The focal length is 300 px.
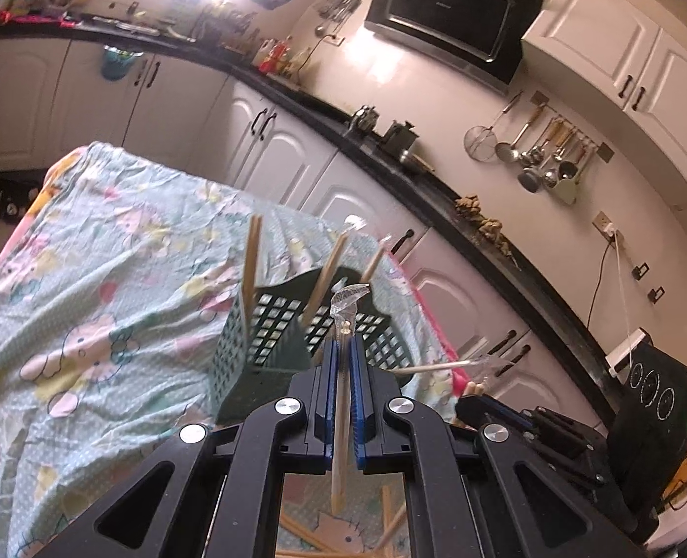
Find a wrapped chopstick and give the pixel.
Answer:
(340,436)

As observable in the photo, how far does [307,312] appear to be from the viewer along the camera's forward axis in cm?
26.3

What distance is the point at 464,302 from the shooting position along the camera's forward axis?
30.12 inches

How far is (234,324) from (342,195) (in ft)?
2.501

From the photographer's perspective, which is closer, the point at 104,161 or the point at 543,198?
the point at 104,161

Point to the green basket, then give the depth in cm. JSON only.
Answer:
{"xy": [246, 352], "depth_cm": 19.8}

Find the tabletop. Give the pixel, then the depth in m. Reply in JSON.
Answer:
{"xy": [93, 308], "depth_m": 0.237}

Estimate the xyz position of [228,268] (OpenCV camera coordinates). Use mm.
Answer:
(-163, -15, 411)

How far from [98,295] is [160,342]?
0.090 meters

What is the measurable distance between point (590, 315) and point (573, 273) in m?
0.204

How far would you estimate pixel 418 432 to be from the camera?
71 mm

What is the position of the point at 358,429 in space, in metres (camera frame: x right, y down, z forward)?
(0.004, 0.042, 0.078)

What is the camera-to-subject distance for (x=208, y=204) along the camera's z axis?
49.5cm

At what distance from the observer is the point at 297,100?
1013 millimetres

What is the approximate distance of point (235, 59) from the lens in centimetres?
126.7

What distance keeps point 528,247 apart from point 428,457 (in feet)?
4.265

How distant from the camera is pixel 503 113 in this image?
3.448 feet

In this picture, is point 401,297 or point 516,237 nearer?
point 401,297

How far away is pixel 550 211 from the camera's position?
1025mm

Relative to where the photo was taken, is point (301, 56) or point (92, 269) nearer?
point (92, 269)
